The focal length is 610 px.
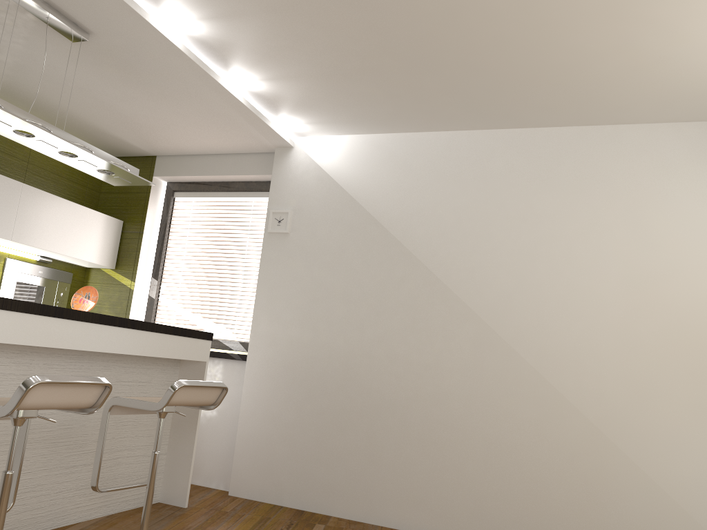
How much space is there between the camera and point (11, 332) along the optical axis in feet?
8.86

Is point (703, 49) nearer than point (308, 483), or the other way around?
point (703, 49)

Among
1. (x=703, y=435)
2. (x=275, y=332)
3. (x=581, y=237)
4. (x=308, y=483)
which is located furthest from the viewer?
(x=275, y=332)

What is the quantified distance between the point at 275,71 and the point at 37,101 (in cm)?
195

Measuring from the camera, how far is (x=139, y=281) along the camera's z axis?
530 cm

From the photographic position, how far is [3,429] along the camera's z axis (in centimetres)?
291

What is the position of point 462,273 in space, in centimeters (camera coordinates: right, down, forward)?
(74, 6, 418)

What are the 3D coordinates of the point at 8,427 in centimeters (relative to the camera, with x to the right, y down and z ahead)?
(-166, 78, 294)

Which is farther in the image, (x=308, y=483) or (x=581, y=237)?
(x=308, y=483)

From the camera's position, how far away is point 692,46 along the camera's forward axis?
10.0 feet

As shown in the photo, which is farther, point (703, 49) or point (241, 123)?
point (241, 123)

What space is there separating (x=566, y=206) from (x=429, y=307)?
113 cm

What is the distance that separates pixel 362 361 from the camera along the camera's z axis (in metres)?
4.30

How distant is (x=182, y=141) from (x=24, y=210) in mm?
1290

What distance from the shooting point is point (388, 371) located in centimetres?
422

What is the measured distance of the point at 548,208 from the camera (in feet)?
13.3

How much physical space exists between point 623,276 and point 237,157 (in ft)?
10.2

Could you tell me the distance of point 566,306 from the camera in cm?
390

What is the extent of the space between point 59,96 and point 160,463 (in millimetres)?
2646

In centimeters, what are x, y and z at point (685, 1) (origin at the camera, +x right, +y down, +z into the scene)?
(148, -117, 273)

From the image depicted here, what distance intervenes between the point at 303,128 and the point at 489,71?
5.37ft

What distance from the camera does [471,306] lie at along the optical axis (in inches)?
162

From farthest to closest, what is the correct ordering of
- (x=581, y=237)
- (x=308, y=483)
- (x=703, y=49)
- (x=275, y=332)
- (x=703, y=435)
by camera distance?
(x=275, y=332) → (x=308, y=483) → (x=581, y=237) → (x=703, y=435) → (x=703, y=49)
